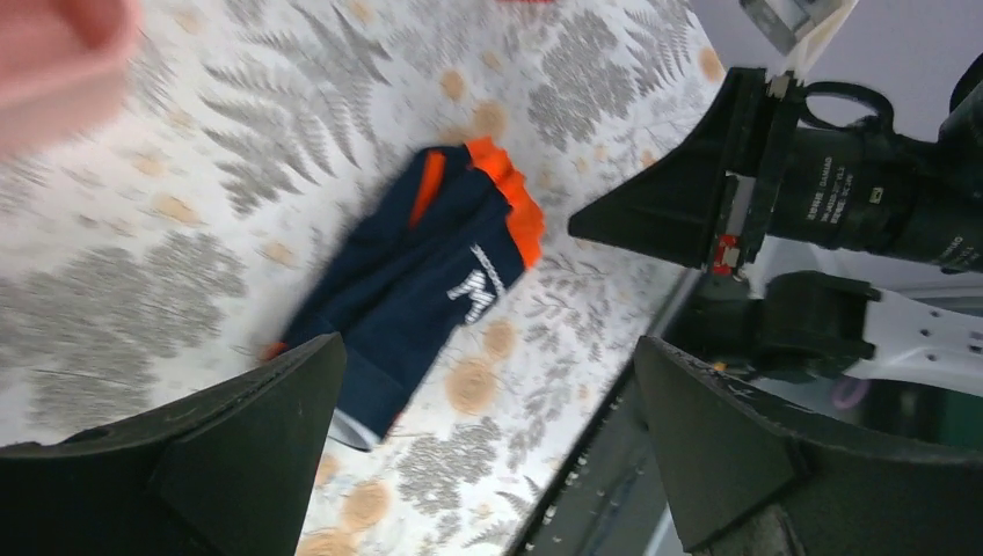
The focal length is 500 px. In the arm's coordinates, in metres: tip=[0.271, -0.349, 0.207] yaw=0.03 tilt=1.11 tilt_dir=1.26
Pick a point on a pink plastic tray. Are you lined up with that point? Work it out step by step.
Pink plastic tray: pixel (70, 39)
Where the gripper would land if it went straight down: (316, 345)
Gap right in the picture ≈ -0.131 m
Gap up in the picture ≈ 0.156 m
Picture right, in the arm's axes = (cos(yaw), sin(yaw)) = (cos(0.03), sin(0.03)) = (1.000, 0.030)
Picture up, in the arm's axes = (-sin(yaw), cos(yaw)) = (-0.030, 1.000)
Move = gap right × picture right + gap up × picture up = -0.131 × (1.000, 0.030) + 0.156 × (-0.030, 1.000) = (-0.136, 0.152) m
Target = tip + move = (0.271, -0.349) + (-0.136, 0.152) = (0.135, -0.197) m
Length of the move = √((-0.136)² + 0.152²) = 0.204 m
Lined up (within 0.02 m)? 0.204 ≥ 0.02, so no
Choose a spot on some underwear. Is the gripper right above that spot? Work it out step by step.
Underwear: pixel (435, 255)
Where the gripper would land if it went straight down: (316, 345)
Gap right in the picture ≈ 0.063 m
Gap up in the picture ≈ 0.057 m
Picture right, in the arm's axes = (cos(yaw), sin(yaw)) = (cos(0.03), sin(0.03)) = (1.000, 0.030)
Picture up, in the arm's axes = (-sin(yaw), cos(yaw)) = (-0.030, 1.000)
Move = gap right × picture right + gap up × picture up = 0.063 × (1.000, 0.030) + 0.057 × (-0.030, 1.000) = (0.061, 0.059) m
Target = tip + move = (0.271, -0.349) + (0.061, 0.059) = (0.332, -0.290) m
Length of the move = √(0.061² + 0.059²) = 0.085 m
Lined up (within 0.02 m)? 0.085 ≥ 0.02, so no
